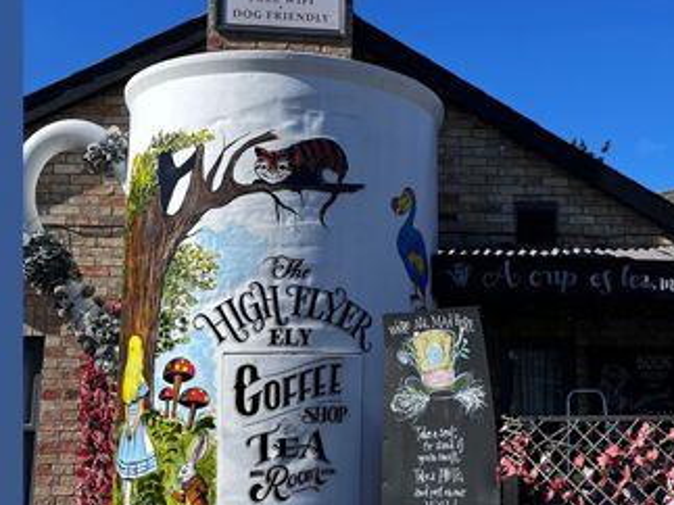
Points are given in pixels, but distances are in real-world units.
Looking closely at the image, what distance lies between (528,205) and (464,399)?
4987mm

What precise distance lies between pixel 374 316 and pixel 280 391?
0.77 m

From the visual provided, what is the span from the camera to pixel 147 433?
7.42 meters

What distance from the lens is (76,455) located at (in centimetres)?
1007

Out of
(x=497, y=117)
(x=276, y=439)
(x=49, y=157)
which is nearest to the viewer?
(x=276, y=439)

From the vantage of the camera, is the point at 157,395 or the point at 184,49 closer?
the point at 157,395

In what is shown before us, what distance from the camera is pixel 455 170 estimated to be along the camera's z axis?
10.9 m

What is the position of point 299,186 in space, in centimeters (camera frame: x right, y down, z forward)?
(-24, -43, 723)

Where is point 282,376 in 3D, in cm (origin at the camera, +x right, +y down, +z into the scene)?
(-33, 78, 711)

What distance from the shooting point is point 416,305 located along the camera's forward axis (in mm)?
7740

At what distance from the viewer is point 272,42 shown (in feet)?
31.3

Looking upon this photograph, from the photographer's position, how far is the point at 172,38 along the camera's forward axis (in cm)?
1103

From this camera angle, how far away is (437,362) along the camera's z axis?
6398 mm

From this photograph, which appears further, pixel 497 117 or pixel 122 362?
pixel 497 117

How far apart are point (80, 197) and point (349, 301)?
4052 mm

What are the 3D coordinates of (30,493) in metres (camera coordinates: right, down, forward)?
(-2.60, 2.07, 10.19)

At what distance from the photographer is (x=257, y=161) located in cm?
723

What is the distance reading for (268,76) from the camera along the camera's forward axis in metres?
7.26

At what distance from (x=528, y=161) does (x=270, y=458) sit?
200 inches

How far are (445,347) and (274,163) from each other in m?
1.74

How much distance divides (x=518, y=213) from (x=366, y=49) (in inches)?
88.0

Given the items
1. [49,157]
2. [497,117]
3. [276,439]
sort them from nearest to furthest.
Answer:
[276,439]
[49,157]
[497,117]
